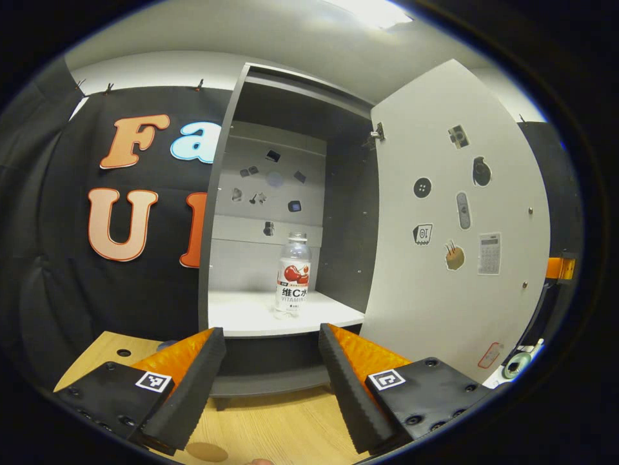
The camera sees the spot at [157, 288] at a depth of 55.1 cm.
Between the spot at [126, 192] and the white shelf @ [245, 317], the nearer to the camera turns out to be the white shelf @ [245, 317].
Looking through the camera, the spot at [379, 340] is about 36.1 cm away.
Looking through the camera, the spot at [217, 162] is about 27.3 cm away.
